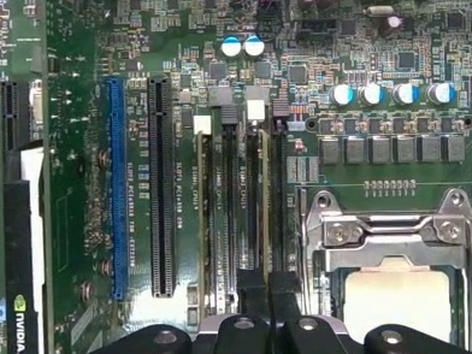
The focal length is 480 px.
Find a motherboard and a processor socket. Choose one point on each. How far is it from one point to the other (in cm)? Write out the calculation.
Motherboard: at (334, 54), depth ~ 20.1 cm
Processor socket: at (394, 293), depth ~ 19.4 cm
Difference across the image ~ 10.1 cm
Depth difference = 20.1 - 19.4 = 0.7 cm
Straight-line distance = sqrt(difference across the image**2 + depth difference**2) = sqrt(10.1**2 + 0.7**2) = 10.1 cm
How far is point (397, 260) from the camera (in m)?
0.195
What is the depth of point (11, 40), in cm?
20.3
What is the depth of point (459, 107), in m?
0.200
